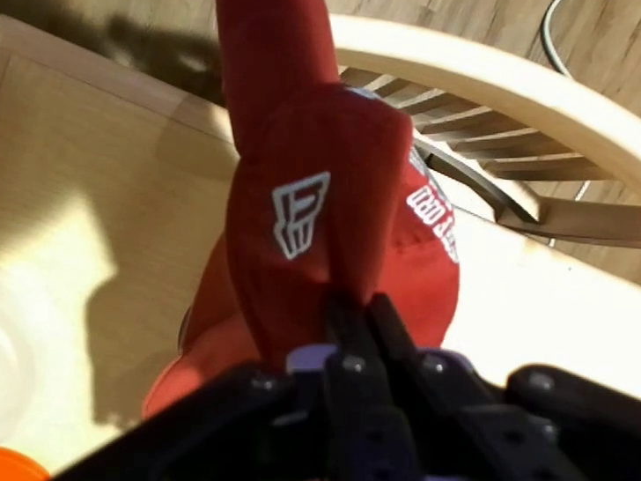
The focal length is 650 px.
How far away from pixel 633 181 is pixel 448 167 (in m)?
0.365

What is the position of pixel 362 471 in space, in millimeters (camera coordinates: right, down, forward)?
(6, 32, 90)

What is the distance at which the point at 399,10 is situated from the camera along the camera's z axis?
53.37 inches

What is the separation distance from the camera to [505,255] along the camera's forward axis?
2.130 ft

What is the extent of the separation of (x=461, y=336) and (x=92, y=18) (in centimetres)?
101.1

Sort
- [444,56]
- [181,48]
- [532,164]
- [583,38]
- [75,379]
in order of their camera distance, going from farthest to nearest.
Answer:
[583,38]
[181,48]
[532,164]
[75,379]
[444,56]

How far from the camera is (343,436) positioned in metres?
0.098

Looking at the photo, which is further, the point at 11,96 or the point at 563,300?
the point at 563,300

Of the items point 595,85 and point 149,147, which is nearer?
point 149,147

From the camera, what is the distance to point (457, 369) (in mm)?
130

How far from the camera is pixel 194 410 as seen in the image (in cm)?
10.8

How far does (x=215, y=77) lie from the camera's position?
1332 mm

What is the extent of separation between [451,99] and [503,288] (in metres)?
0.190

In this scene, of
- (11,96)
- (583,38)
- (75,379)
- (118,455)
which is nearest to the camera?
(118,455)

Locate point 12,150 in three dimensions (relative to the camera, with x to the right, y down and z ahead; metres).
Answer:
(-0.285, -0.084, 0.572)

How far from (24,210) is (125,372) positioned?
0.620ft

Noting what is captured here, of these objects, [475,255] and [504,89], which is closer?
[504,89]

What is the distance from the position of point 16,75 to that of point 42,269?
182mm

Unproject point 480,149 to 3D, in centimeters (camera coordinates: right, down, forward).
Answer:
(17.5, -10.1, 75.5)

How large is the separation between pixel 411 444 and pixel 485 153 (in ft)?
2.281

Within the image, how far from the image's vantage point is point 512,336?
66.8cm

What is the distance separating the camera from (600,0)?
1.404 m

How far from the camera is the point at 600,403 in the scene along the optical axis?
0.120 m
